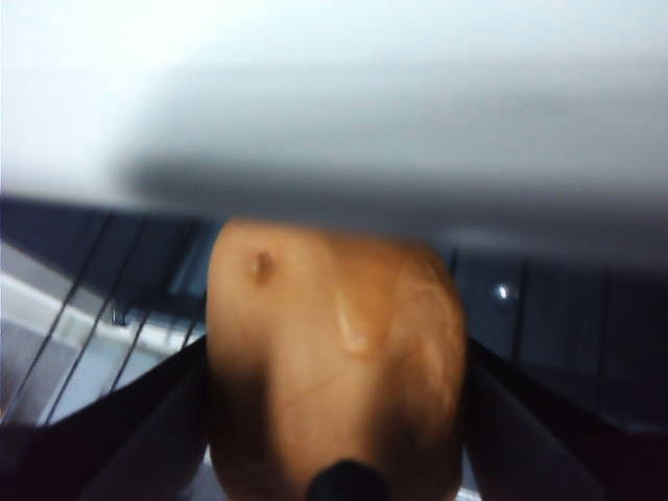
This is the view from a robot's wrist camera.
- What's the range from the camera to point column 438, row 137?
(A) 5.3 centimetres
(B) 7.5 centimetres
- (B)
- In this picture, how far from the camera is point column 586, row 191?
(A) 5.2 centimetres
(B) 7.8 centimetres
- (B)
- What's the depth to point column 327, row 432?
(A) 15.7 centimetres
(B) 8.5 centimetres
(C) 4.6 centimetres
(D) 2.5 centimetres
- (B)
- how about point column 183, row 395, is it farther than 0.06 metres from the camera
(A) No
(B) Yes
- (B)
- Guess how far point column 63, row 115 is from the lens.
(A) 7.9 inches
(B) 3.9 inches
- (B)
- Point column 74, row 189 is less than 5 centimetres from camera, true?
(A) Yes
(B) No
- (B)
